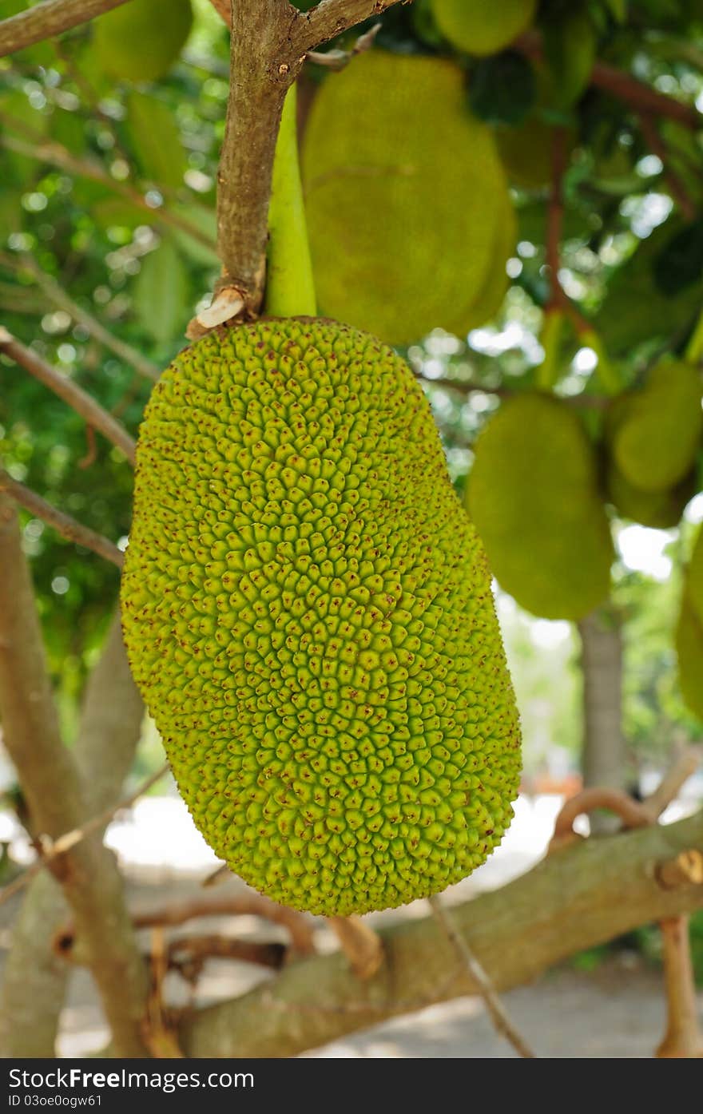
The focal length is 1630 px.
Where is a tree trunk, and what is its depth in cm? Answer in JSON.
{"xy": [603, 705], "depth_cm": 476.0}
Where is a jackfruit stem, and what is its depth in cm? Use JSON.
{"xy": [288, 230], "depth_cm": 101.5}
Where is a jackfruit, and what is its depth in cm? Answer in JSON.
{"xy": [318, 620], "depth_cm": 95.6}
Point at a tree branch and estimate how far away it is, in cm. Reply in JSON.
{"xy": [480, 981], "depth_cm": 124.5}
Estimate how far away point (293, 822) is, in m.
0.938
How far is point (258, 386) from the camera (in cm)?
98.7
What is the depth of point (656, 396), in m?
1.611
